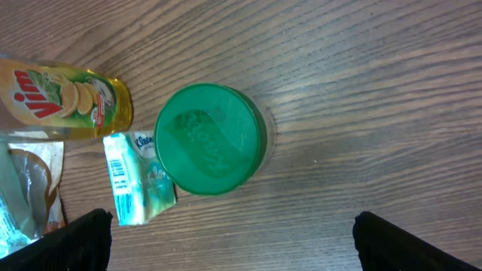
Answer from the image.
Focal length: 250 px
how far is the bottle @ column 64, row 104 away from the gripper tips
In cm, please.
16.1
